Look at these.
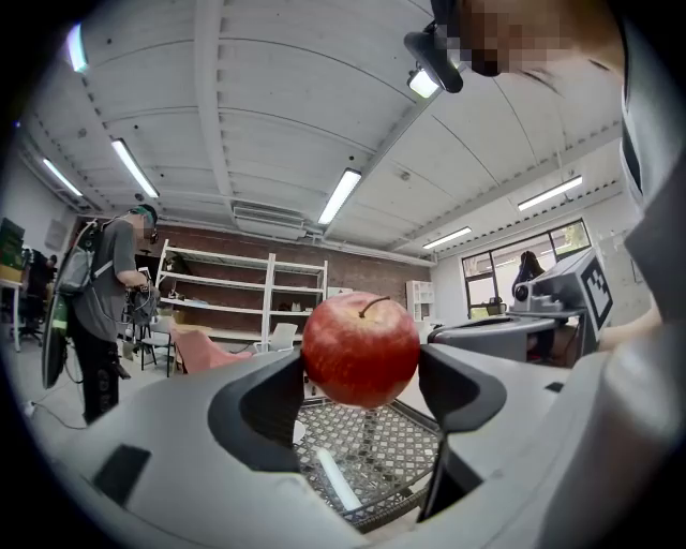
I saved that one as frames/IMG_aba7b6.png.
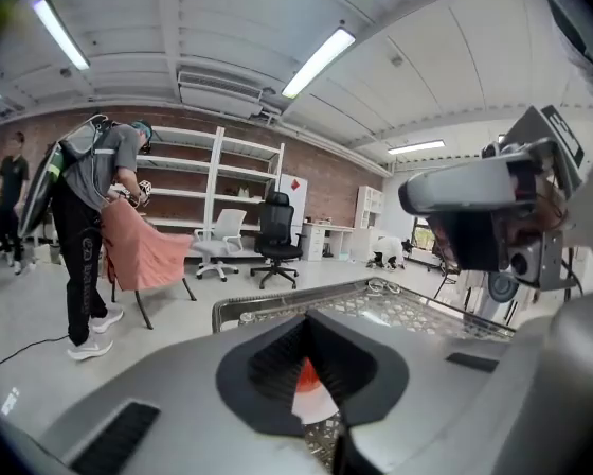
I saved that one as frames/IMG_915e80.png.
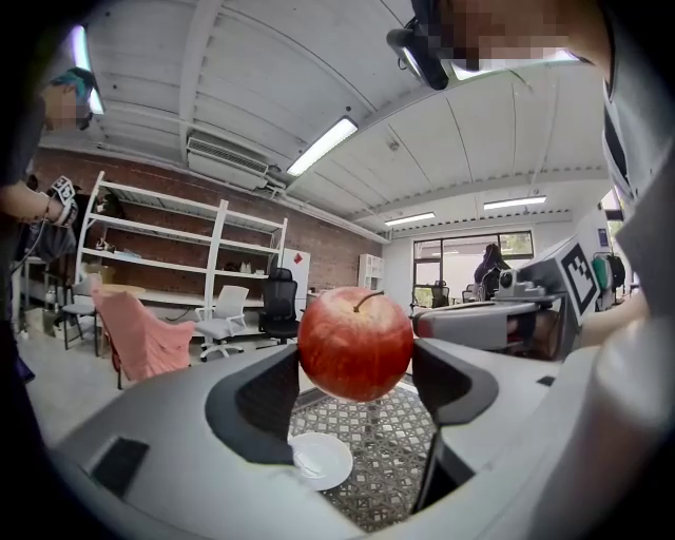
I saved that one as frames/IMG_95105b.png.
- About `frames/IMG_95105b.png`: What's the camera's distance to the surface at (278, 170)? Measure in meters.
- 1.75 m.
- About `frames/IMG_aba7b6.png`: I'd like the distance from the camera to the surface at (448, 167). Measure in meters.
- 1.61 m.
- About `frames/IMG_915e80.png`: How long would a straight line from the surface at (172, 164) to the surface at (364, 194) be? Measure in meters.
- 3.96 m.
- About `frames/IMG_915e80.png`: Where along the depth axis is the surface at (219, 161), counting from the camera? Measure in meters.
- 2.25 m.
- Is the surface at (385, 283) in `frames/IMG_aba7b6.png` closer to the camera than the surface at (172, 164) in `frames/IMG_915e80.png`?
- No.
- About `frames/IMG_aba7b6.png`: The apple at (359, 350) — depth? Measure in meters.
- 0.08 m.
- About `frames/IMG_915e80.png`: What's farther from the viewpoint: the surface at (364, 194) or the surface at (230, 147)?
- The surface at (364, 194).
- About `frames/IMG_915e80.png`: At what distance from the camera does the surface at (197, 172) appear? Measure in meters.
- 2.09 m.
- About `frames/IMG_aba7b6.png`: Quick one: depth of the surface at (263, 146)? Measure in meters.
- 1.33 m.
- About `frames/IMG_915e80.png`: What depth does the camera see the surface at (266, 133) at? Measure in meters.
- 2.55 m.
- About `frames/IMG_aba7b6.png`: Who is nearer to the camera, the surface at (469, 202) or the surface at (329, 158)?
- The surface at (329, 158).
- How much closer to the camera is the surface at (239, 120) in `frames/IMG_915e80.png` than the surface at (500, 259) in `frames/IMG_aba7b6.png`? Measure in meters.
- 1.04 m.
